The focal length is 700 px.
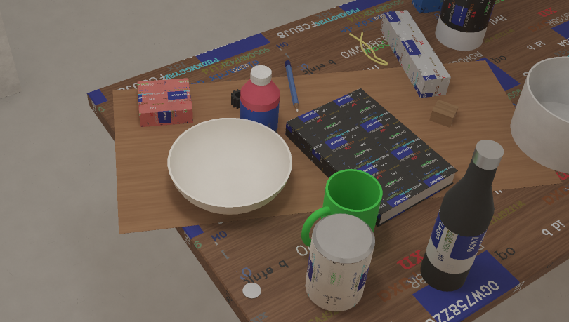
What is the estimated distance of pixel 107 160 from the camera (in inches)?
84.07

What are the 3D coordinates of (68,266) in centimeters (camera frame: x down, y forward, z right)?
(28.0, 186.1, -57.3)

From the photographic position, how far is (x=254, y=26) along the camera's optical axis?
2.660 meters

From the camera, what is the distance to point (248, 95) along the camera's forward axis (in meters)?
1.008

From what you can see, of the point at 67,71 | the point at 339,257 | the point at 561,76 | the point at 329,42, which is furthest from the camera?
the point at 67,71

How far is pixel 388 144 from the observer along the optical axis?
105.0 cm

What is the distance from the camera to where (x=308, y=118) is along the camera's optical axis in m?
1.079

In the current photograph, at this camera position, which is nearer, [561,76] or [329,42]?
[561,76]

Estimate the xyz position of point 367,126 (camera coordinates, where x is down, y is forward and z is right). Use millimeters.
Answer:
(-53, 1075, 127)

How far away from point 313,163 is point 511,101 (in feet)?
1.227

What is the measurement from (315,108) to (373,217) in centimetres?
30.8

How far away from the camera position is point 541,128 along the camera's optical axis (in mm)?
1043

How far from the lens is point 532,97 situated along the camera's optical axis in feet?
3.422

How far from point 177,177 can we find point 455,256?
388 mm

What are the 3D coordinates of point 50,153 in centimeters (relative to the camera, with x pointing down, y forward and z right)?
(-2.4, 214.2, -71.4)

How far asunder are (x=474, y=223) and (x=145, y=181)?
0.466 metres

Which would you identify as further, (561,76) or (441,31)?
(441,31)

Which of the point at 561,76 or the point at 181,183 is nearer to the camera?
the point at 181,183

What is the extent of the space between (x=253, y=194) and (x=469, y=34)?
0.523m

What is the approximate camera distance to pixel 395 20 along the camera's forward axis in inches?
49.43

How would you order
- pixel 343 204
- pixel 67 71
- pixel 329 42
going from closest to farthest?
pixel 343 204 < pixel 329 42 < pixel 67 71

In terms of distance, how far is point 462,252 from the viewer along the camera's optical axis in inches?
33.35

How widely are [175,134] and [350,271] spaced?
39.9 centimetres
